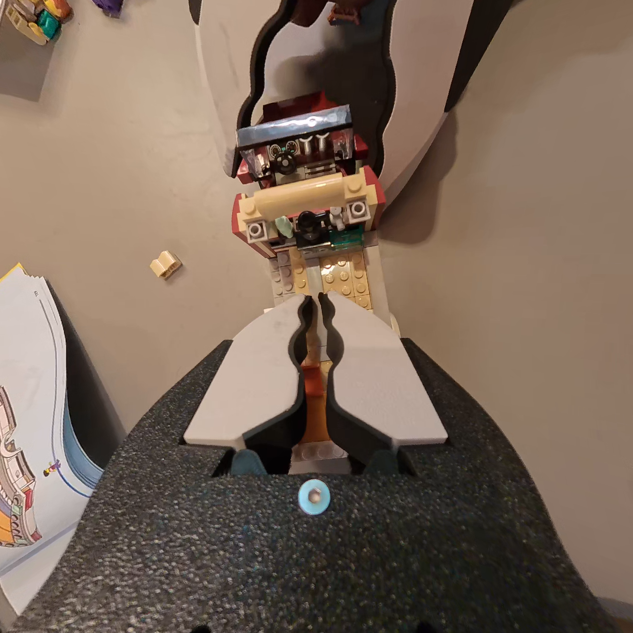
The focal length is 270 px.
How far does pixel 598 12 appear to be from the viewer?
152 millimetres

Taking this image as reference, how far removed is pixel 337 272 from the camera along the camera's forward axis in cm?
13.6

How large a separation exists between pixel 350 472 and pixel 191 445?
5.04 inches

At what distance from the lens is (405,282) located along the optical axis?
0.16 m

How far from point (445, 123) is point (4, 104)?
31.2 centimetres

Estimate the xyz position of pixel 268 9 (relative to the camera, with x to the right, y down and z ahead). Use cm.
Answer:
(-1.7, -11.0, 9.5)

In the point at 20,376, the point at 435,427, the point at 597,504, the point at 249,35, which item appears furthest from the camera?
the point at 20,376

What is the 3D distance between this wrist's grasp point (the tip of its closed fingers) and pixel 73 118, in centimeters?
22.1

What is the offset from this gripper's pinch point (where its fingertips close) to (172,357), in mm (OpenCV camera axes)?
(-95, 37, 33)

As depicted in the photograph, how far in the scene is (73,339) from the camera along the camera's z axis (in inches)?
7.28

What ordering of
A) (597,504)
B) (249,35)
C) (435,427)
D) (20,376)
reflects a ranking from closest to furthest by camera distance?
(435,427), (249,35), (597,504), (20,376)

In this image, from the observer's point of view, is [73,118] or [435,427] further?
[73,118]

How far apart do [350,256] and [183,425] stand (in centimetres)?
10.4

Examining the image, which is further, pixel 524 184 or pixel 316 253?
pixel 524 184

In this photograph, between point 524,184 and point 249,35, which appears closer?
point 249,35

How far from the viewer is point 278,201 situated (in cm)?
9.6

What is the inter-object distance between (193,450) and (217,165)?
0.18 m

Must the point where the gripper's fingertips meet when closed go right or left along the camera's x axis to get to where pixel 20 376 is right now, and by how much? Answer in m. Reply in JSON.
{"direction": "left", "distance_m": 0.193}

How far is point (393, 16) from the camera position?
0.305ft

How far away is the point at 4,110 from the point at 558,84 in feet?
1.22

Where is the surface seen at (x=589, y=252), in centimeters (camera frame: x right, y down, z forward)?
(15.3, -3.6, 14.9)

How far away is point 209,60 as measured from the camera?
10.6 cm

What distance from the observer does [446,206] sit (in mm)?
159

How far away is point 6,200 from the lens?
0.635 ft

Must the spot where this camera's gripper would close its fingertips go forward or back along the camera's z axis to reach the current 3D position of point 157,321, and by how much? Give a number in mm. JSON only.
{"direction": "forward", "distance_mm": 34}

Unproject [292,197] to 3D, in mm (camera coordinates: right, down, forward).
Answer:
(-8, -43, 95)

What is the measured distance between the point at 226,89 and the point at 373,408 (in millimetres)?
137
